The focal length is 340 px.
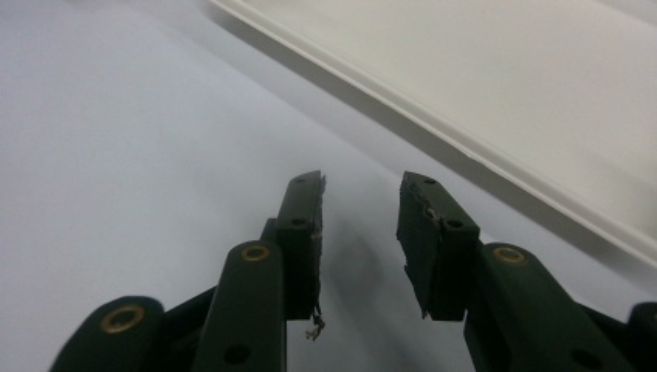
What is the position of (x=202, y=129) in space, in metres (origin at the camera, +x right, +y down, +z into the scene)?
(-0.056, -0.025, 0.149)

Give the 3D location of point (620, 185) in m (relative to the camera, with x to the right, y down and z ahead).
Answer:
(0.125, 0.000, 0.143)

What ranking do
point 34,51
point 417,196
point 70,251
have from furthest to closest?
point 34,51 → point 70,251 → point 417,196

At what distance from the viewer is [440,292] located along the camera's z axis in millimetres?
77

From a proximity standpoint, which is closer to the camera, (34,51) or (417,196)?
(417,196)

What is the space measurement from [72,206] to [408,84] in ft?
0.511

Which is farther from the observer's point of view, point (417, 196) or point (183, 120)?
point (183, 120)

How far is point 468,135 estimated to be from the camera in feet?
0.492

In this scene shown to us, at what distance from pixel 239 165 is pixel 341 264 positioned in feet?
0.193

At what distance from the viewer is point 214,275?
122 mm

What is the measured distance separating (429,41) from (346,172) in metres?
0.098

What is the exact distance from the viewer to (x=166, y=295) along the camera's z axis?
4.62 inches

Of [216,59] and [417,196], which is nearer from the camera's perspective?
[417,196]

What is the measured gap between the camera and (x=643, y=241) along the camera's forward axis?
12.8 cm

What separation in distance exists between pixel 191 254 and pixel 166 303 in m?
0.018

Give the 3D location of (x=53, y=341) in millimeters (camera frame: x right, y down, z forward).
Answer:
(-89, 50, 108)

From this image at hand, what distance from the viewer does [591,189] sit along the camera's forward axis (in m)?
0.141

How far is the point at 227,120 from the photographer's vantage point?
152 mm

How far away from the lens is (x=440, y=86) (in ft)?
0.553

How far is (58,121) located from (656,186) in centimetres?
25.9

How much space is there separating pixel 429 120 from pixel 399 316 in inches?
3.42

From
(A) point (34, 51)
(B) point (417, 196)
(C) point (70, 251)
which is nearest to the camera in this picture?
(B) point (417, 196)

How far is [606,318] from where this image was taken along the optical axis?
6.2 cm
